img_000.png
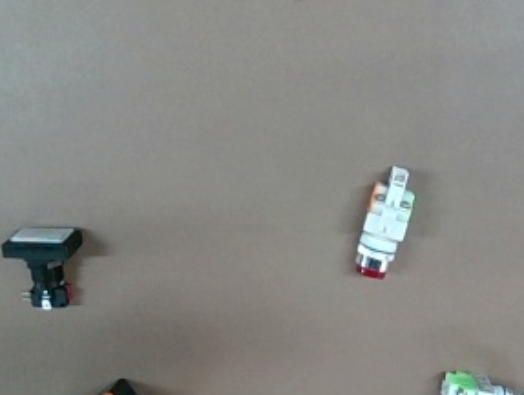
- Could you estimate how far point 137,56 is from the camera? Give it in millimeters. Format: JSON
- {"value_mm": 542}
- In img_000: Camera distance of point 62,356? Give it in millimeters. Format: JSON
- {"value_mm": 586}
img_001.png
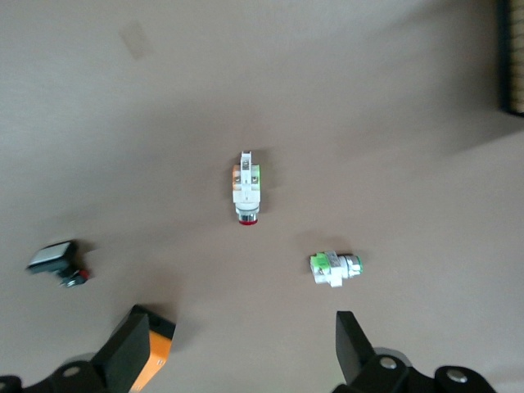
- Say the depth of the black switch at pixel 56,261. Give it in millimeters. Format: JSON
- {"value_mm": 380}
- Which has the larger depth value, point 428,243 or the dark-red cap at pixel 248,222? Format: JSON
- {"value": "point 428,243"}
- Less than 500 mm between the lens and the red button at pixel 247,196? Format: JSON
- {"value": true}
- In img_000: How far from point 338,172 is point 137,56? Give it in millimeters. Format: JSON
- {"value_mm": 174}
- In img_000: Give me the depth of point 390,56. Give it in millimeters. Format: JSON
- {"value_mm": 519}
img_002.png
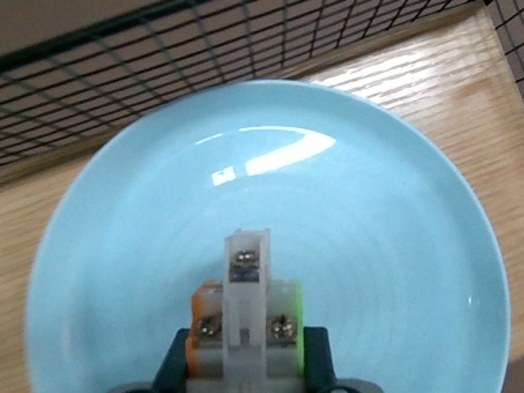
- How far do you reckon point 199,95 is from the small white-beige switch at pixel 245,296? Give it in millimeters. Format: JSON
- {"value_mm": 95}
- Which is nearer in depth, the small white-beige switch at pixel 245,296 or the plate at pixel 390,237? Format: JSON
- {"value": "small white-beige switch"}
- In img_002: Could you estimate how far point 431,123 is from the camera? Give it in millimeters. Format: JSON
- {"value_mm": 220}
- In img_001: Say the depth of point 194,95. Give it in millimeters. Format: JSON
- {"value_mm": 333}
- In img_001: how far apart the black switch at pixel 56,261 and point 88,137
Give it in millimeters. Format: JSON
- {"value_mm": 157}
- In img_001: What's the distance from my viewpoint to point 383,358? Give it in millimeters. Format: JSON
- {"value_mm": 108}
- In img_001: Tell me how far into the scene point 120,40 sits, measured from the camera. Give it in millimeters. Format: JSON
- {"value_mm": 308}
